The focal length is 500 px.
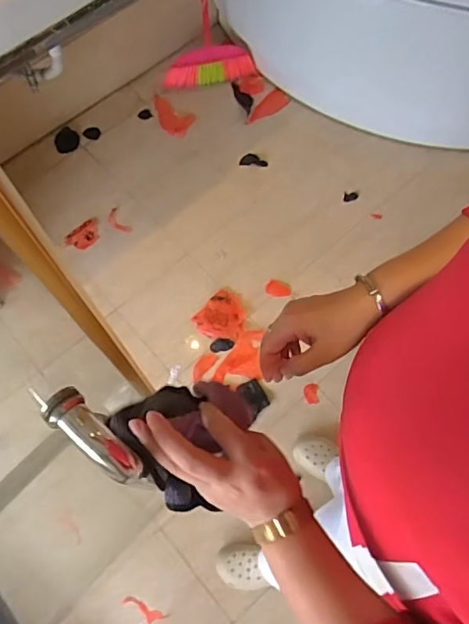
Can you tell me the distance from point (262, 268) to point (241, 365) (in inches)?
13.81

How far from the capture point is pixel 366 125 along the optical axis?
241.6 centimetres

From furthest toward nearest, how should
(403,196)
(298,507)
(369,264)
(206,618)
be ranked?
(403,196) → (369,264) → (206,618) → (298,507)

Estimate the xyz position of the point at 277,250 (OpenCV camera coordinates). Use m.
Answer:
(0.144, -0.206, 1.674)

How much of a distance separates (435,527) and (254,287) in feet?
4.375

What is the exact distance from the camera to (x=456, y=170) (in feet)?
6.487

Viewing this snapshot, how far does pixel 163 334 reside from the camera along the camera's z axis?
4.910 feet

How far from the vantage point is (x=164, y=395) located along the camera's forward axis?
0.436m

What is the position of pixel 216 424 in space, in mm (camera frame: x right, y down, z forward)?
(-15, 91, 399)

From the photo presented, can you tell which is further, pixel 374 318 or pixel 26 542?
pixel 26 542

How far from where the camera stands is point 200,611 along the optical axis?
118.4 cm

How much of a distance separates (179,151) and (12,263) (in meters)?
0.737

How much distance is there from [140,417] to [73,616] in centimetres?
103.7

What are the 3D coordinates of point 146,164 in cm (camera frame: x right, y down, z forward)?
(-32.4, -53.9, 181.6)

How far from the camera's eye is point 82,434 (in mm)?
352

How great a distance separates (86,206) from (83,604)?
128.2 centimetres

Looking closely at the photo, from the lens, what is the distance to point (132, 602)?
1.179m

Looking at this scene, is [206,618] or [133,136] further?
[133,136]

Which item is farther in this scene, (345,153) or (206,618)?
(345,153)

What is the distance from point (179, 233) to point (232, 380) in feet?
1.810

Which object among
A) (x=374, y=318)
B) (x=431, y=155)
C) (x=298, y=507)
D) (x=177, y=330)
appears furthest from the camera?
(x=431, y=155)

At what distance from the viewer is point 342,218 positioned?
1801mm

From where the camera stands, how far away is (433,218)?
1.826 meters
